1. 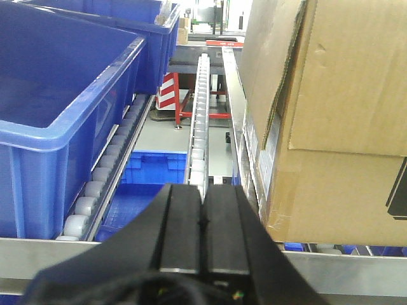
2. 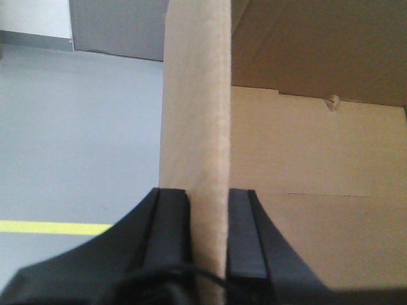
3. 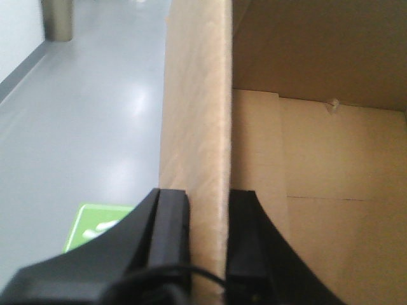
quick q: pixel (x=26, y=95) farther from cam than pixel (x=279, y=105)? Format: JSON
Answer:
{"answer": true}
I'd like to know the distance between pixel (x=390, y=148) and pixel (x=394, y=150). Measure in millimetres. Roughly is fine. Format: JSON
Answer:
{"answer_mm": 5}
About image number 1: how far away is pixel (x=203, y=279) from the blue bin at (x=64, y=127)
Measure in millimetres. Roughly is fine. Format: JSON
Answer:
{"answer_mm": 260}
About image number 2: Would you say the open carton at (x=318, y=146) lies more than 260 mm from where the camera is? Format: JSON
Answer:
{"answer": true}
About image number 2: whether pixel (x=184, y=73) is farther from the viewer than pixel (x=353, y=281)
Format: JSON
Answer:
{"answer": false}
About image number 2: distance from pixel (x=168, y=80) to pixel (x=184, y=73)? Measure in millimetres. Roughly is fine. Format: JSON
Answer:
{"answer_mm": 68}
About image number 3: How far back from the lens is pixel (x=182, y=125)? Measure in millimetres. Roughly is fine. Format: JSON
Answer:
{"answer_mm": 149}
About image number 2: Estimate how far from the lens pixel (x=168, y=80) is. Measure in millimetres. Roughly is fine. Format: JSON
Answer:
{"answer_mm": 207}
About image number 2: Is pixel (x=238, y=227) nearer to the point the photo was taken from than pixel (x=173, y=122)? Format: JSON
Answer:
{"answer": true}
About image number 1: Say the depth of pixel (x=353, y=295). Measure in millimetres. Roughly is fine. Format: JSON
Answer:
{"answer_mm": 369}
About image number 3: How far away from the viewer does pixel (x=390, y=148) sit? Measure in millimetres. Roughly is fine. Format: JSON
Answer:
{"answer_mm": 395}
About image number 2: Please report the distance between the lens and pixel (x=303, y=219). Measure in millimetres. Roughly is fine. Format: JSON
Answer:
{"answer_mm": 336}
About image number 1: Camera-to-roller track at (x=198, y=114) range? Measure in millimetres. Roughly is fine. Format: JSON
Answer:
{"answer_mm": 701}
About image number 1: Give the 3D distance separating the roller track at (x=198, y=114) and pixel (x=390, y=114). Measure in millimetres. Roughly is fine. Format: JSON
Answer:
{"answer_mm": 465}
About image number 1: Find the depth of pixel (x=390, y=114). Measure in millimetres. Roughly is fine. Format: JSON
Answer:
{"answer_mm": 264}
